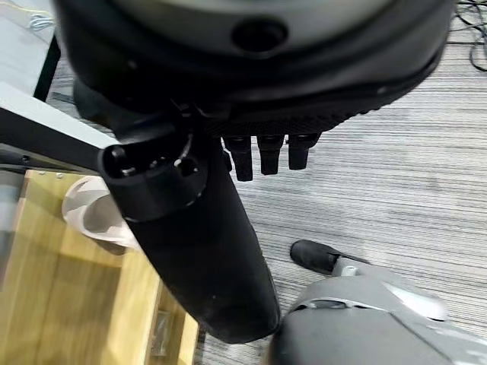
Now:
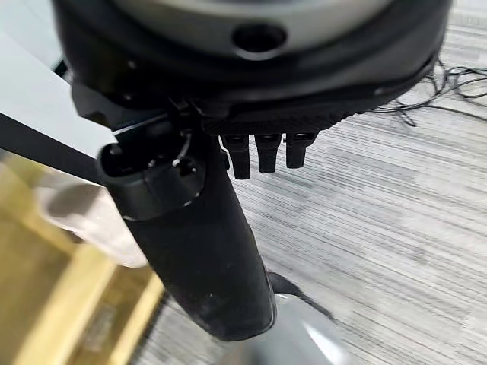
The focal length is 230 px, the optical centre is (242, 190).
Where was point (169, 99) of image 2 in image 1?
on the gripper
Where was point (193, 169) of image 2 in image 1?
on the gripper
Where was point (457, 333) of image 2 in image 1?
out of view
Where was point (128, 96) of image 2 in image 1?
on the gripper
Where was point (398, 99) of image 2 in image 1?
hidden
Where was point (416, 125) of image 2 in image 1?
hidden
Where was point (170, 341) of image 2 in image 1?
hidden
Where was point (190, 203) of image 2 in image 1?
on the gripper
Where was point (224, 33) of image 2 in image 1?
on the gripper
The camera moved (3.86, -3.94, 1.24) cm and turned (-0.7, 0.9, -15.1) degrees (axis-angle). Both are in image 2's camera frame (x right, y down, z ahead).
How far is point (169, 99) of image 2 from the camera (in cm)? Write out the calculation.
In image 1: it moves with the camera, so can't triangulate
Depth by eye ≈ 4.9 cm
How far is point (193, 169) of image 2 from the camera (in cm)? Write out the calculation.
In image 1: it moves with the camera, so can't triangulate
Depth by eye ≈ 5.4 cm
